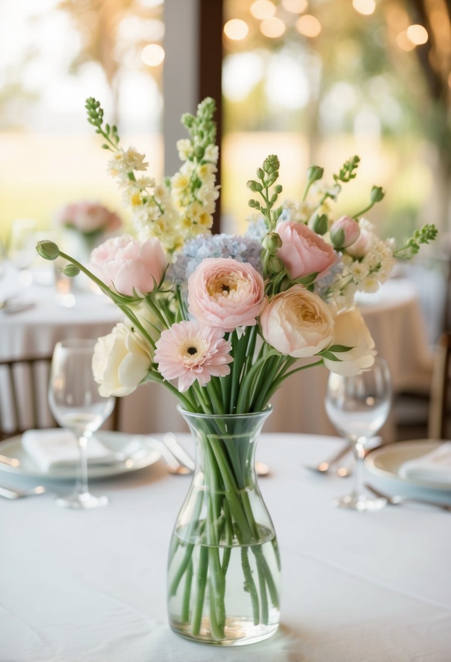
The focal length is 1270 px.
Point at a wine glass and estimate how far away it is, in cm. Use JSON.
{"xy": [77, 409], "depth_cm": 140.6}
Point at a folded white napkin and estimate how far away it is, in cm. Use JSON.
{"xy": [63, 449], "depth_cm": 152.0}
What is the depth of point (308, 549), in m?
1.303
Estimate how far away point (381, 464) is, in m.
1.512
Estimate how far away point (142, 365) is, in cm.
112.7
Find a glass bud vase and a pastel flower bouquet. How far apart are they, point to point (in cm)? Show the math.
Glass bud vase: at (224, 540), depth ≈ 112.0 cm
Pastel flower bouquet: at (227, 345), depth ≈ 106.3 cm
Offset across the image ≈ 17.2 cm
Depth offset = 112.0 - 106.3 = 5.7 cm
Distance = √(offset across the image² + depth offset²) = √(17.2² + 5.7²) = 18.1 cm
